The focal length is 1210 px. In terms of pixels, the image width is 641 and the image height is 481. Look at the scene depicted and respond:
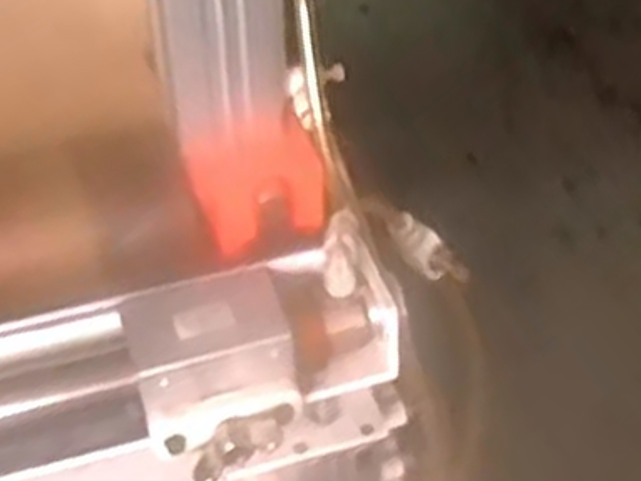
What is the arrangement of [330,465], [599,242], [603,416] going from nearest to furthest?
[330,465], [603,416], [599,242]

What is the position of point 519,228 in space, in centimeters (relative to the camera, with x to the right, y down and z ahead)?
(32.7, -1.9, 198.1)

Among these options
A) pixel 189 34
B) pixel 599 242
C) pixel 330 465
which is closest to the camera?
pixel 189 34

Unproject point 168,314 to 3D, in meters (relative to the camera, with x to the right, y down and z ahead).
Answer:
(-0.069, 0.034, 0.556)

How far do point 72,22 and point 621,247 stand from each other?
1241 millimetres

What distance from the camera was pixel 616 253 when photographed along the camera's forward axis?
2005 mm

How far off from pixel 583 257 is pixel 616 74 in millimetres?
613

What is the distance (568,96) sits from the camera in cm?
216.0

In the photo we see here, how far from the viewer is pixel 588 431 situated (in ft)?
5.715

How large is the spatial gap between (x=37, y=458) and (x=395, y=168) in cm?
139.2

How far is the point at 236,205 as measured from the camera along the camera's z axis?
587 millimetres

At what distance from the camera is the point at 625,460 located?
171.4 centimetres

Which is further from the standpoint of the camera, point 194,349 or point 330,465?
point 330,465

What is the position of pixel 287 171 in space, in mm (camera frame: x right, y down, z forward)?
(-16, -33, 591)

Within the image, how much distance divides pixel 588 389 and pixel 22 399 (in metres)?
1.355

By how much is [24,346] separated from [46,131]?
47.6cm

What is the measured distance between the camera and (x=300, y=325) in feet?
1.792

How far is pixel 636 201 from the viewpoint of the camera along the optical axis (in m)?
2.069

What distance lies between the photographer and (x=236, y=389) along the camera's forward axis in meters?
0.554

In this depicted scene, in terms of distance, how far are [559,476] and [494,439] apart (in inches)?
3.99

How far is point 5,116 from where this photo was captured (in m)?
0.994

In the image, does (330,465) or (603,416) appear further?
(603,416)

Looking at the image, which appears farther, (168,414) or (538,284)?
(538,284)
